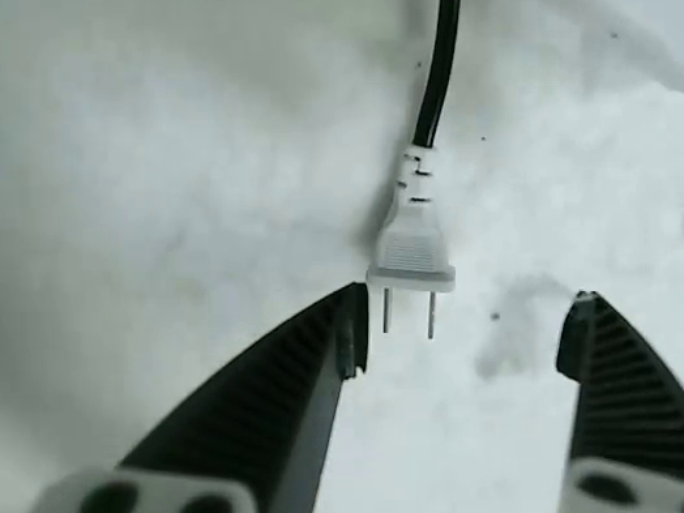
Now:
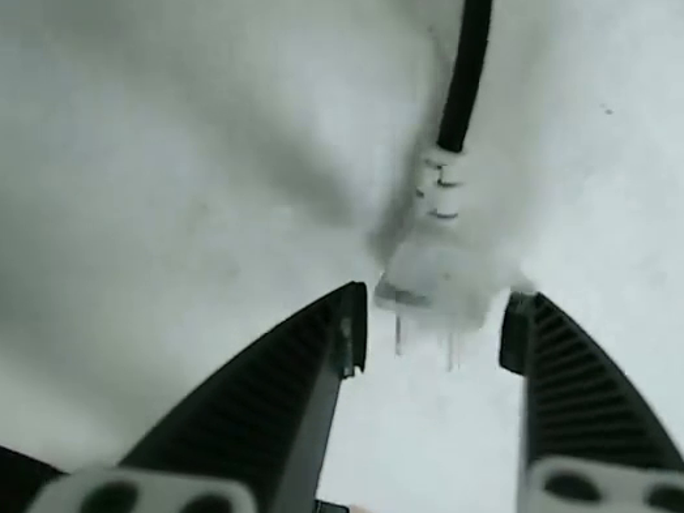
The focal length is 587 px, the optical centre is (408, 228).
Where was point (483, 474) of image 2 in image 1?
[424, 494]
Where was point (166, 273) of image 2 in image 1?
[144, 297]
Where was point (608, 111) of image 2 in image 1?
[486, 135]
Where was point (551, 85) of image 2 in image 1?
[445, 117]
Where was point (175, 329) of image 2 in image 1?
[145, 356]
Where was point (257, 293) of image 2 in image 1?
[223, 310]
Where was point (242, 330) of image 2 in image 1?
[206, 352]
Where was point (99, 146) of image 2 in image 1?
[103, 181]
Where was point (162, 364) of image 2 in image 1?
[128, 397]
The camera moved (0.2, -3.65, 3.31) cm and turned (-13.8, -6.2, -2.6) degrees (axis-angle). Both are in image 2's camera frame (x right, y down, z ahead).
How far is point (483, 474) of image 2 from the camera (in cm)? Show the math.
Match in image 1: (424, 494)
Lens distortion: small
With the camera's turn undone = (424, 494) rotated by (13.8, 6.2, 2.6) degrees = (476, 341)
Parallax in y = 341 − 474 = -133 px
Pixels from centre = 341 − 228 = 113 px
Depth = (focal length × move down − pixels from centre × move ahead) / parallax = (587 × (-3.65) − 113 × 3.31) / (-133) = (-2142.55 − 374.03) / (-133) = -2516.58 / (-133) = 18.9 cm
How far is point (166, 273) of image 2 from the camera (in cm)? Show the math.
Match in image 1: (144, 297)
Lens distortion: small
With the camera's turn undone = (144, 297) rotated by (13.8, 6.2, 2.6) degrees = (217, 145)
Parallax in y = 145 − 273 = -128 px
Pixels from centre = 145 − 228 = -83 px
Depth = (focal length × move down − pixels from centre × move ahead) / parallax = (587 × (-3.65) − (-83) × 3.31) / (-128) = (-2142.55 − (-274.73)) / (-128) = -1867.82 / (-128) = 14.6 cm
